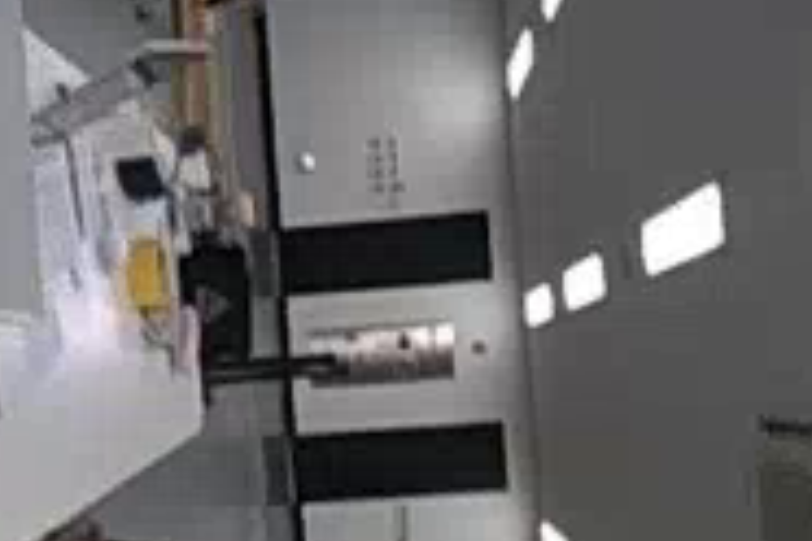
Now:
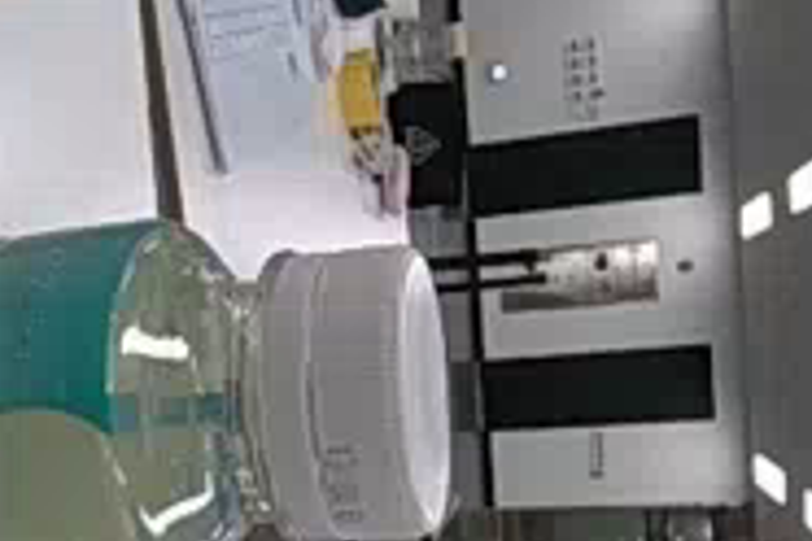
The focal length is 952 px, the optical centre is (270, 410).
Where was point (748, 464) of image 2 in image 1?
[538, 534]
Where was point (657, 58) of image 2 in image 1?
[450, 158]
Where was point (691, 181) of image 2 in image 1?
[482, 268]
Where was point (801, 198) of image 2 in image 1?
[574, 295]
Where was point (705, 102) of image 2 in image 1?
[492, 199]
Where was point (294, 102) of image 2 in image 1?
[77, 314]
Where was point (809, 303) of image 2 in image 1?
[584, 391]
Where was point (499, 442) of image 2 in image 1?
[310, 515]
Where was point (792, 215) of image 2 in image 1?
[568, 310]
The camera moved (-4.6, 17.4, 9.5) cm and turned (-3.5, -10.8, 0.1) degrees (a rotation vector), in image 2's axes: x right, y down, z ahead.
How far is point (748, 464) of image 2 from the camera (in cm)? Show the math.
Same point in image 1: (538, 534)
Lens distortion: small
Without the rotation = (538, 534) rotated by (3.5, 10.8, -0.1) degrees = (743, 482)
Disparity in y = 482 − 464 = 18 px
Pixels from centre = 482 − 410 = 72 px
Depth = (focal length × move down − pixels from centre × move ahead) / disparity = (952 × 17.4 − 72 × 9.5) / 18 = (16564.8 − 684) / 18 = 15880.8 / 18 = 882.3 cm
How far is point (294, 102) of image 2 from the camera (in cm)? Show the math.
Same point in image 1: (77, 314)
Lens distortion: small
Without the rotation = (77, 314) rotated by (3.5, 10.8, -0.1) degrees = (258, 257)
Disparity in y = 257 − 102 = 155 px
Pixels from centre = 257 − 410 = -153 px
Depth = (focal length × move down − pixels from centre × move ahead) / disparity = (952 × 17.4 − (-153) × 9.5) / 155 = (16564.8 − (-1453.5)) / 155 = 18018.3 / 155 = 116.2 cm
